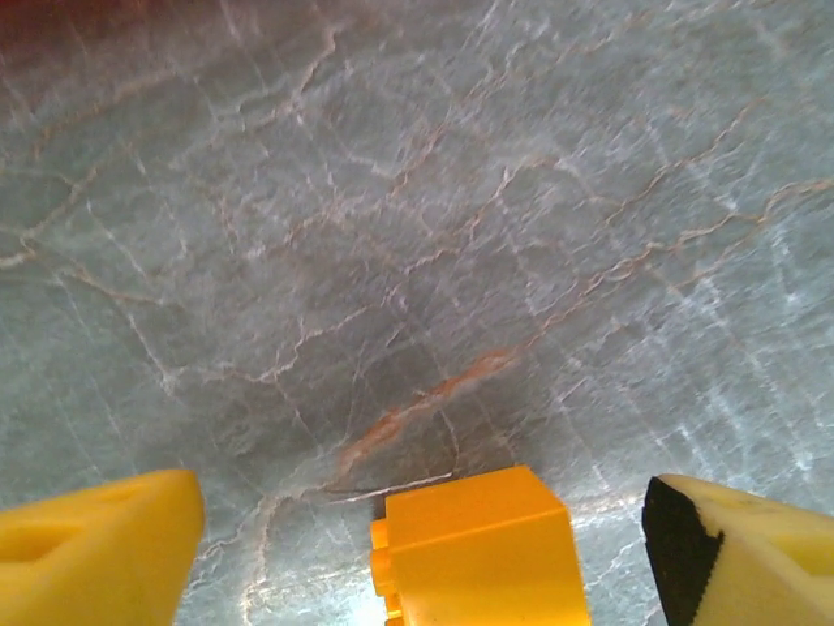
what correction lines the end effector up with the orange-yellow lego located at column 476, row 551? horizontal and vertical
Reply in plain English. Translate 0.012 m to the right and 0.017 m down.
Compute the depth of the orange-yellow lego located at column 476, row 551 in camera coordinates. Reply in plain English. Its depth is about 0.105 m.
